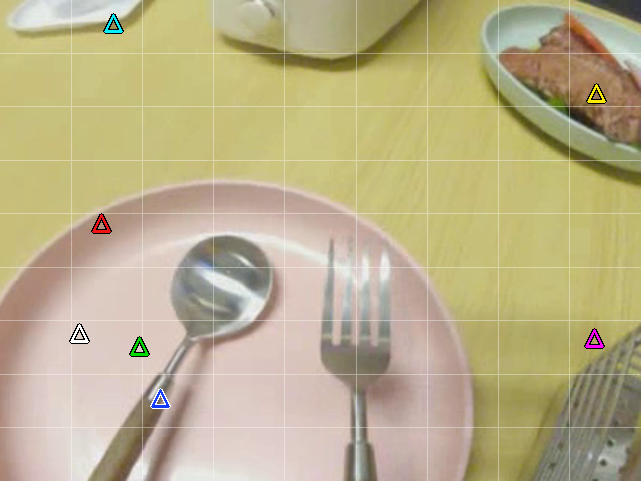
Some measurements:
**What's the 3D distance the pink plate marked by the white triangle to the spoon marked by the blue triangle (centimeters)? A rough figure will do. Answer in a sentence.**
The estimated distance from the spoon marked by the blue triangle to the pink plate marked by the white triangle is 6 cm.

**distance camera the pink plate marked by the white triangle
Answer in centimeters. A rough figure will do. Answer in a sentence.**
From where the picture was taken, the pink plate marked by the white triangle is about 23 cm away.

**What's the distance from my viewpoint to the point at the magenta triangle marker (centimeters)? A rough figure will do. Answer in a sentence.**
In this image, the depth of the point at the magenta triangle marker is roughly 24 cm.

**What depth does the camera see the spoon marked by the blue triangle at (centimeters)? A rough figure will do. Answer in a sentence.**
The distance from the camera to the spoon marked by the blue triangle is 19 cm.

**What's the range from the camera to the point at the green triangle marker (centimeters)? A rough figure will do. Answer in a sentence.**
The point at the green triangle marker has a depth from the camera of 23 cm.

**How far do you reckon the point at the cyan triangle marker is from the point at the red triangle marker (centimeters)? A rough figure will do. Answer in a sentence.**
The direct distance between the point at the cyan triangle marker and the point at the red triangle marker works out to 30 cm.

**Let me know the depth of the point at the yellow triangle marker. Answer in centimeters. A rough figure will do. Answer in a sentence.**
The z-distance from the camera to the point at the yellow triangle marker is 29 cm.

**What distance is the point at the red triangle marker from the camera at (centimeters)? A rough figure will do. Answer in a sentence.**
The distance between the camera and the point at the red triangle marker comes out to 24 cm.

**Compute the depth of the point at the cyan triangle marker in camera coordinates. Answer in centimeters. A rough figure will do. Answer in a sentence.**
From the lens, the point at the cyan triangle marker is about 42 cm away.

